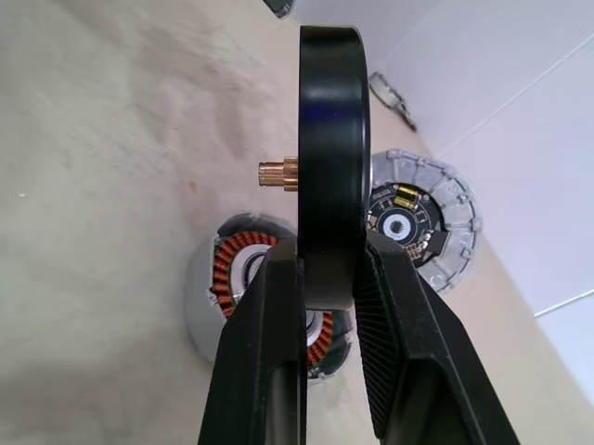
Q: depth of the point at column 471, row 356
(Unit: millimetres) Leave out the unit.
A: 61
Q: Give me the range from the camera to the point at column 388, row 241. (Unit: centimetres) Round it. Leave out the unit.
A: 9
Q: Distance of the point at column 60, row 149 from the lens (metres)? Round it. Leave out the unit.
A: 0.19
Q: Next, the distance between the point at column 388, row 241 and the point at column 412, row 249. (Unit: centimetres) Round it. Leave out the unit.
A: 12
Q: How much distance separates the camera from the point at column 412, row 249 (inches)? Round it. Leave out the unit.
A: 8
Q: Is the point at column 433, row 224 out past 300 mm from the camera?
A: No.
